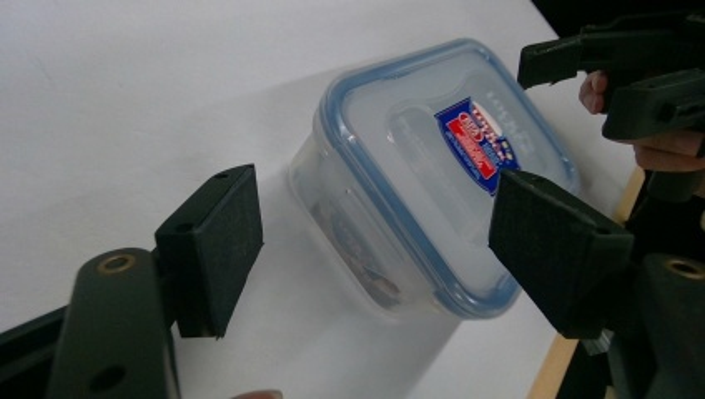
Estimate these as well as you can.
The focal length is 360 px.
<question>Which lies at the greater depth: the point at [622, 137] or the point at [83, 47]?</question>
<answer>point at [622, 137]</answer>
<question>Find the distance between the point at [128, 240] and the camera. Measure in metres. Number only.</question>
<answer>0.114</answer>
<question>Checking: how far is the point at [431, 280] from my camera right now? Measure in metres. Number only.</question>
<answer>0.110</answer>
